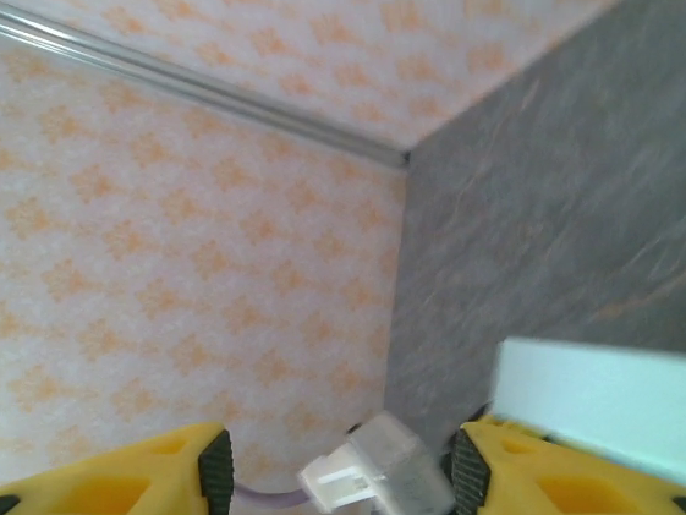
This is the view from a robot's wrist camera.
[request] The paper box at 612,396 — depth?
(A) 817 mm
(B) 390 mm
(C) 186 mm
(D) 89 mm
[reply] C
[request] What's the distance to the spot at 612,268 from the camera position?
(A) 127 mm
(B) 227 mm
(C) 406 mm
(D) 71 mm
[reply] C
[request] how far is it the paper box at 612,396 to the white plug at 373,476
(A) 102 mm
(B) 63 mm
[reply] A
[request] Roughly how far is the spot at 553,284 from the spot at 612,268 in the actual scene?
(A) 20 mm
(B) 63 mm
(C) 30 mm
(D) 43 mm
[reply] B
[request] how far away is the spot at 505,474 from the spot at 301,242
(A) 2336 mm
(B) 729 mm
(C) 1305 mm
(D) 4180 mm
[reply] B
